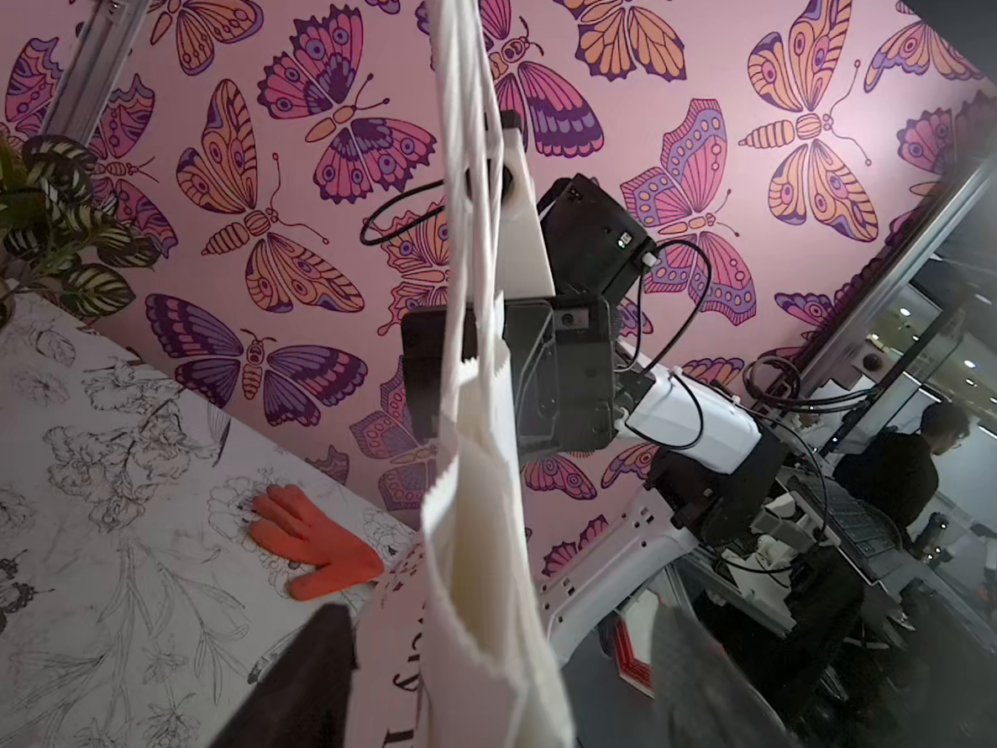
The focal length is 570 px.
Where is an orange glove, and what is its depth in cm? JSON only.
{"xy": [295, 531], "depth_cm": 68.0}
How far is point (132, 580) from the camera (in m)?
0.534
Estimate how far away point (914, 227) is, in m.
0.740
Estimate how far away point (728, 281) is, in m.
0.776
